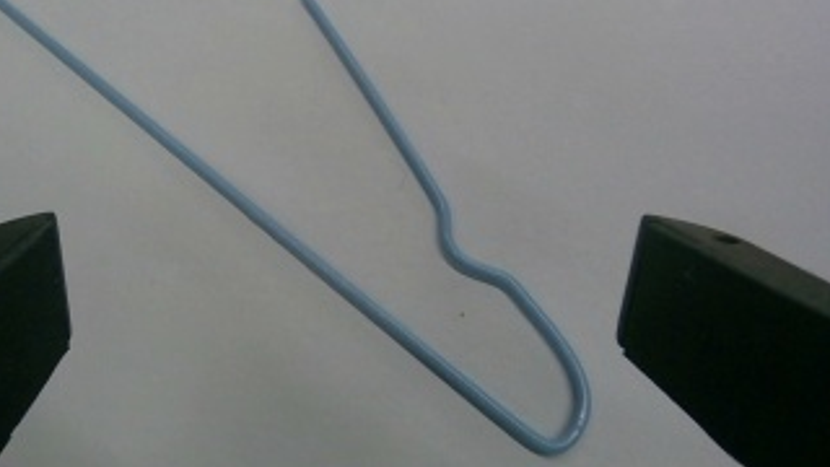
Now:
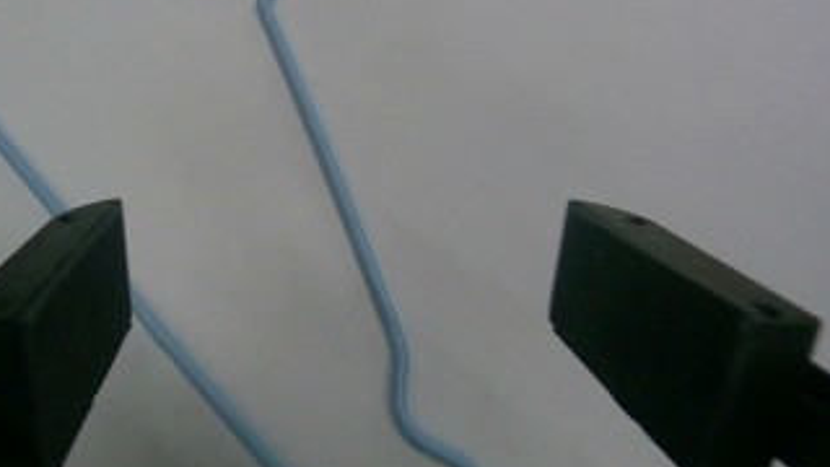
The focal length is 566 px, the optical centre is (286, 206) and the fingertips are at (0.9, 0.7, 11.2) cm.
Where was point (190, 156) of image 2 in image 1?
[264, 99]
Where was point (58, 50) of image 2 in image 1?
[155, 39]
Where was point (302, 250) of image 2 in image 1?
[356, 151]
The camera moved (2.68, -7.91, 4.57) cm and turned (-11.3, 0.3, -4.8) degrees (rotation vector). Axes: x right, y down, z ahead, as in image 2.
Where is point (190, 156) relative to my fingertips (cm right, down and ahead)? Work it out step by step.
Match in image 1: (264, 99)
Lens distortion: small
With the camera's turn undone = (264, 99) rotated by (11.3, -0.3, 4.8) degrees = (274, -24)
Shift in y = -24 - 156 = -180 px
Pixels from centre = -24 - 206 = -230 px
Depth = (focal length * move down - pixels from centre * move ahead) / shift = (566 * (-7.91) - (-230) * 4.57) / (-180) = (-4477.06 - (-1051.1)) / (-180) = -3425.96 / (-180) = 19.0 cm
Right of the camera = (x - centre x) * depth / focal length = (190 - 286) * 19.0 / 566 = -3.2 cm
Down from the camera = (y - centre y) * depth / focal length = (156 - 206) * 19.0 / 566 = -1.7 cm
Offset = (right, down, depth) - fingertips = (-3.2, -1.7, 19.0) - (0.9, 0.7, 11.2) = (-4.1, -2.4, 7.8) cm
If I closed now, would that point be between the fingertips? no
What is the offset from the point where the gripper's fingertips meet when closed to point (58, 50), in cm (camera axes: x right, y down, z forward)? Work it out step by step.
Match in image 1: (155, 39)
Lens distortion: small
With the camera's turn undone = (155, 39) rotated by (11.3, -0.3, 4.8) degrees = (161, -104)
Shift in y = -104 - 50 = -154 px
Pixels from centre = -104 - 206 = -310 px
Depth = (focal length * move down - pixels from centre * move ahead) / shift = (566 * (-7.91) - (-310) * 4.57) / (-154) = (-4477.06 - (-1416.7)) / (-154) = -3060.36 / (-154) = 19.9 cm
Right of the camera = (x - centre x) * depth / focal length = (58 - 286) * 19.9 / 566 = -8.0 cm
Down from the camera = (y - centre y) * depth / focal length = (50 - 206) * 19.9 / 566 = -5.5 cm
Offset = (right, down, depth) - fingertips = (-8.0, -5.5, 19.9) - (0.9, 0.7, 11.2) = (-8.9, -6.2, 8.7) cm
If I closed now, would that point be between the fingertips? no
